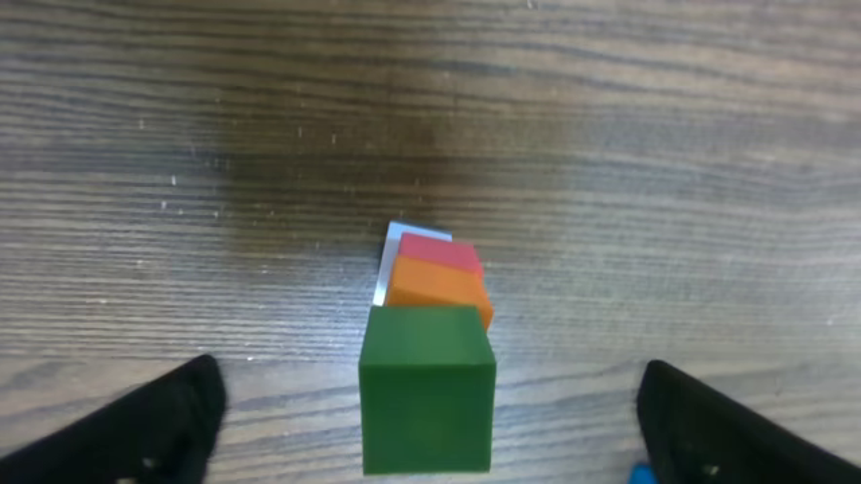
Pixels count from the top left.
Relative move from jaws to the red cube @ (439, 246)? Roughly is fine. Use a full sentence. Measured from the fingertips in the gripper frame, the red cube @ (439, 246) lies 0 cm to the right, 0 cm up and 6 cm forward.
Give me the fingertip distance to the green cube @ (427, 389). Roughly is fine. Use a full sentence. The Euclidean distance from the gripper fingertips to the green cube @ (427, 389) is 1 cm.
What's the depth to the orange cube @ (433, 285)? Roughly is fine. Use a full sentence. The z-distance from the camera to the orange cube @ (433, 285) is 12 cm.
